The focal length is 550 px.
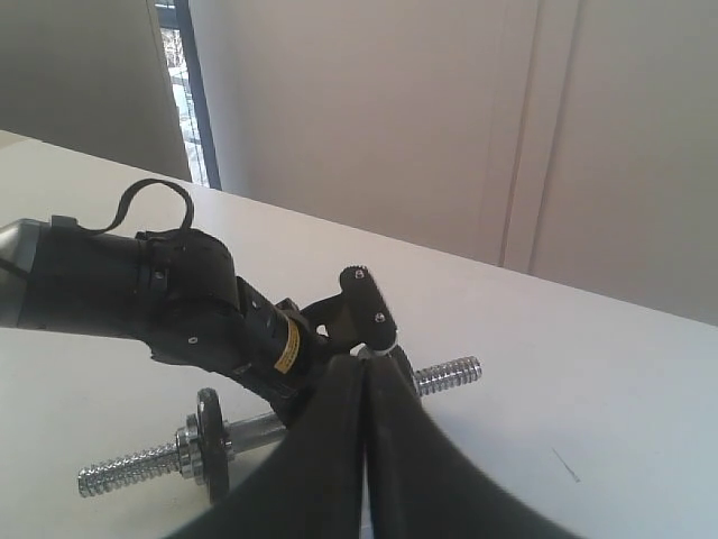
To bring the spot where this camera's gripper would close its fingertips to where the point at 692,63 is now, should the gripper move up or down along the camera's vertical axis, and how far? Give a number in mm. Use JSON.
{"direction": "up", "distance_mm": 303}

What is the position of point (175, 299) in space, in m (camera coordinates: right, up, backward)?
(-0.114, -0.034, -0.346)

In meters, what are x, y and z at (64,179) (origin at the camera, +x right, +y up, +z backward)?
(-0.516, 0.116, -0.983)

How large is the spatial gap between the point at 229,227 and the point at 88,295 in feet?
1.70

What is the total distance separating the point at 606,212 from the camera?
101.8 cm

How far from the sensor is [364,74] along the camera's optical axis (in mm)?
1210

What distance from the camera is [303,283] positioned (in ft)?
2.35

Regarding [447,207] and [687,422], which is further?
[447,207]

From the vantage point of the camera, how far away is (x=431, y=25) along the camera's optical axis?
3.487ft

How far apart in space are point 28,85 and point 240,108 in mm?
539

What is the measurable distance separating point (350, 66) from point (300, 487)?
1.23m

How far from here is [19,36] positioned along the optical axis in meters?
1.39

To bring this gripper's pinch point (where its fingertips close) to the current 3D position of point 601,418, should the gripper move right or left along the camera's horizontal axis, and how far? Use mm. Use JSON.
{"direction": "right", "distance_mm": 235}

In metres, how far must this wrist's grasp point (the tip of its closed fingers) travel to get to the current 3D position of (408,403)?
0.03

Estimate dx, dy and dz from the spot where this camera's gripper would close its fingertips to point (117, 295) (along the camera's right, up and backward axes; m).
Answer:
(-0.143, 0.002, -0.211)

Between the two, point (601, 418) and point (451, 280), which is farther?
point (451, 280)

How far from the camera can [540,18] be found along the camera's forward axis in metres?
0.94

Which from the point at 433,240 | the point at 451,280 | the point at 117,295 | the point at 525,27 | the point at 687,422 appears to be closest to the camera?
the point at 117,295

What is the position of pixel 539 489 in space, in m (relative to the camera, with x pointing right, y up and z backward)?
(0.154, -0.207, -0.474)

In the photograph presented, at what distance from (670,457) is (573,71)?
2.166 feet

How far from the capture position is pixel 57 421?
541mm

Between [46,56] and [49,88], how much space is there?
0.08 metres

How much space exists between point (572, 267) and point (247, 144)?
3.086 ft

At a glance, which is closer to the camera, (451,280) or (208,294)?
(208,294)

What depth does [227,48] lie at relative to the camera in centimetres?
144.9

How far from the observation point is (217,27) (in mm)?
1439

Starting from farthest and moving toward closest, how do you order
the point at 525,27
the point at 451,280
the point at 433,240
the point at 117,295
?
the point at 433,240 → the point at 525,27 → the point at 451,280 → the point at 117,295
